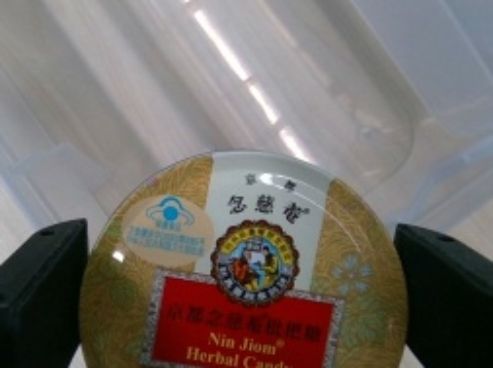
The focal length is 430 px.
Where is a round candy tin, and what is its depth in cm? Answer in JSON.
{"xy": [244, 304], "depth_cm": 8.1}
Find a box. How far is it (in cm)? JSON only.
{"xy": [416, 82], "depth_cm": 24.5}
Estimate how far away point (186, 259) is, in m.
0.081
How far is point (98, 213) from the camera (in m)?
0.238
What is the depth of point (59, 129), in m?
0.238
